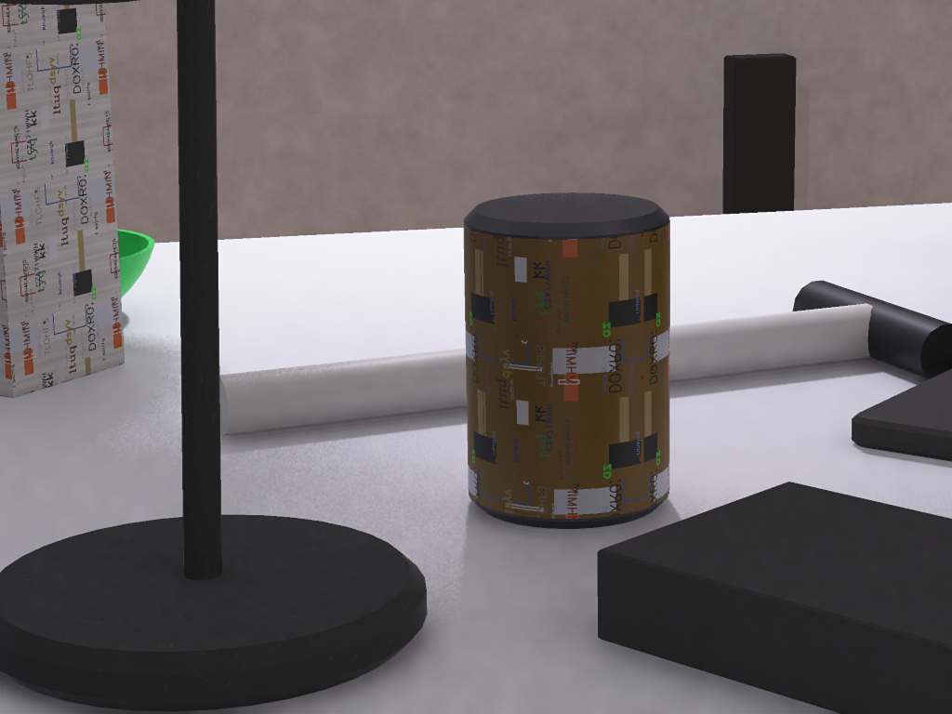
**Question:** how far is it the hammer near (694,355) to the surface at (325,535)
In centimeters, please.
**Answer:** 30.0

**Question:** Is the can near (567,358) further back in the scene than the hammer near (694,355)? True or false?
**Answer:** false

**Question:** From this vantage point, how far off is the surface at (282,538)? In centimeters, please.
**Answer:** 73.0

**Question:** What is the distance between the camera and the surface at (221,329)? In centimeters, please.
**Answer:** 112.3

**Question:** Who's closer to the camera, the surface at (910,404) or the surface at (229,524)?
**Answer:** surface at (229,524)

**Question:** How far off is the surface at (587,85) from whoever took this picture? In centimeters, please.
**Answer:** 415.9

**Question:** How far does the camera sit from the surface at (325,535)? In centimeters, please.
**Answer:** 73.3

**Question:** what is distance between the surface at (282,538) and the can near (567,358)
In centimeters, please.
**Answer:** 12.1

